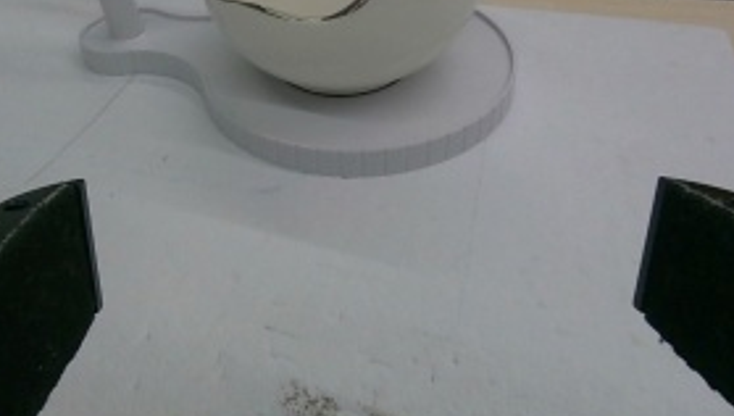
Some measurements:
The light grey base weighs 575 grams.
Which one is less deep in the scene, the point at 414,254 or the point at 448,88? I'd say the point at 414,254.
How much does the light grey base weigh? 575 grams
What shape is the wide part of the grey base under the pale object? Round, like a disc
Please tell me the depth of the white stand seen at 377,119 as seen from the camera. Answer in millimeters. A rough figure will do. About 272 mm from the camera.
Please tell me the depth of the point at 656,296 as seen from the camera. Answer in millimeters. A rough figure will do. Around 96 mm.
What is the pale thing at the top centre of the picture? It is a cream-coloured, rounded object that looks like a bowl with dark lines on it.
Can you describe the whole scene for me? A cream-coloured rounded object with dark markings sits on a light grey base on a white surface. Two dark gripper fingers reach in from the left and right sides. There are some small dark specks on the surface near the bottom.
